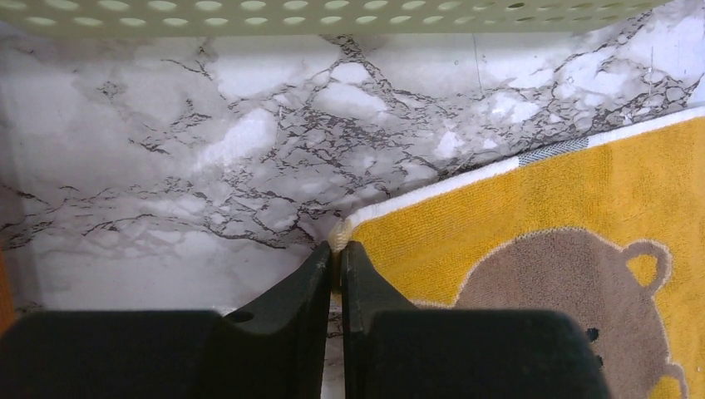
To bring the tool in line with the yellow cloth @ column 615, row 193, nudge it right.
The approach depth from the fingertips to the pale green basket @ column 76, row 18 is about five centimetres.
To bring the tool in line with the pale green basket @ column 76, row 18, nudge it left.
